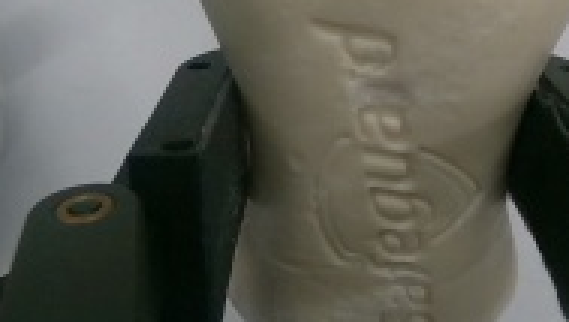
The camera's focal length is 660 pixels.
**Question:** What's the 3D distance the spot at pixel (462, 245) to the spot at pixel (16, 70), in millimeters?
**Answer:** It comes to 162 millimeters.

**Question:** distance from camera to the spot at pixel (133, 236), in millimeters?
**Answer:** Close to 72 millimeters.

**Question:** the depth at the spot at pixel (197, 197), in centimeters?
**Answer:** Somewhere near 7.8 centimeters.

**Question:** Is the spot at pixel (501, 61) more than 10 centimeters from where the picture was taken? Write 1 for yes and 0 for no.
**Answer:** 0

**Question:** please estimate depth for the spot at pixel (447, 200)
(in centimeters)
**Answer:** Roughly 9.4 centimeters from the viewpoint.

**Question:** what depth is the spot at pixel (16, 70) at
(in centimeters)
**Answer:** Depth: 20.9 centimeters.

